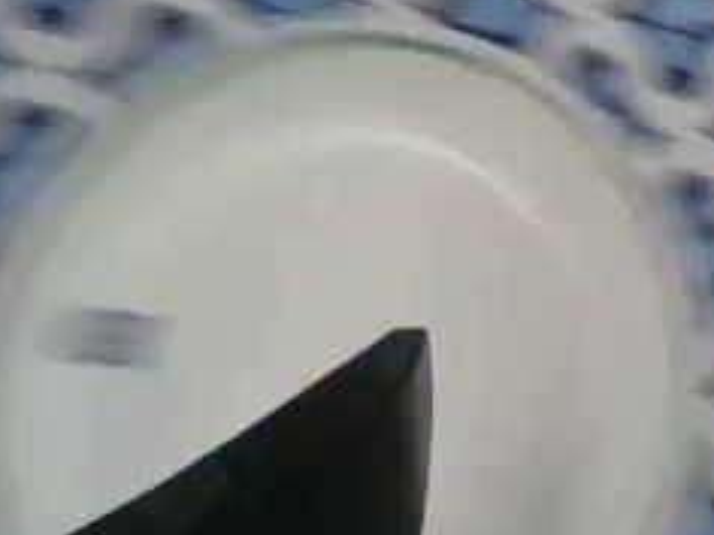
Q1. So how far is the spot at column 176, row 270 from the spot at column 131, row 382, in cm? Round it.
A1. 2 centimeters

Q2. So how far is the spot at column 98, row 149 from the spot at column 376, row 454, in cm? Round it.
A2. 14 centimeters

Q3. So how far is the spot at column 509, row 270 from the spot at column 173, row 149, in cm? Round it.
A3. 7 centimeters

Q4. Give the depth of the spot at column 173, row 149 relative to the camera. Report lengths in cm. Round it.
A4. 20 centimeters

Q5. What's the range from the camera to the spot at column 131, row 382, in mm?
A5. 189 millimeters

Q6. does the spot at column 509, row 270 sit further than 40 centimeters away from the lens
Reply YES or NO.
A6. NO

